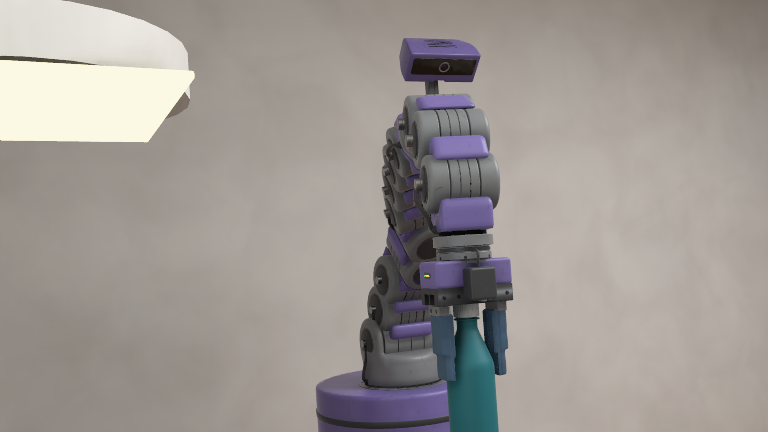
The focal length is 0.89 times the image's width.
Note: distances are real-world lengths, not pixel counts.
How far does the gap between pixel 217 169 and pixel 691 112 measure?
223.5 cm

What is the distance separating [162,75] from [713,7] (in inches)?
135.63

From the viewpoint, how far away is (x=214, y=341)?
2.167m

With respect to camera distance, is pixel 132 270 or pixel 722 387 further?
pixel 722 387

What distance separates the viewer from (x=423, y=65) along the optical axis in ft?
4.752

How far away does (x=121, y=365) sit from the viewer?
6.700 ft

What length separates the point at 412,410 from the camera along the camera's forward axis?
4.111ft

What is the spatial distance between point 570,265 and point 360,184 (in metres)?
0.982

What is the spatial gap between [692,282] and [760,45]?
1.317m

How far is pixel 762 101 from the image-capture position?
3.450 meters

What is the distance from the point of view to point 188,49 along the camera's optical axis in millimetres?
2209

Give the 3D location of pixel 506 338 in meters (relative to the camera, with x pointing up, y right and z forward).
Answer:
(-0.142, 0.142, 0.796)

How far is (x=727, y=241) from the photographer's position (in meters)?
3.249

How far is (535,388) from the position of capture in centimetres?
269.3

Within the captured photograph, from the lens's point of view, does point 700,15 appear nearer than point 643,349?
No

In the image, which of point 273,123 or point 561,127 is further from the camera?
point 561,127

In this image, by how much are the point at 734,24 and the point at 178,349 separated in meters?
3.016

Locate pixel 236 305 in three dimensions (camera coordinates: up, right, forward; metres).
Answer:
(-0.287, -0.473, 2.207)

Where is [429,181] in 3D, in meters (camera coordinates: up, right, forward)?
(0.039, 0.051, 0.772)

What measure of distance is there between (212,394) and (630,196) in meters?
1.930

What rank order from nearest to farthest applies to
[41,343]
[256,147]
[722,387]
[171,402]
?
[41,343] → [171,402] → [256,147] → [722,387]

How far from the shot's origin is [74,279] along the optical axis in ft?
6.582

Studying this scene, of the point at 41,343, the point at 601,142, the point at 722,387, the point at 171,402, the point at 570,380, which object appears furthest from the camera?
the point at 722,387
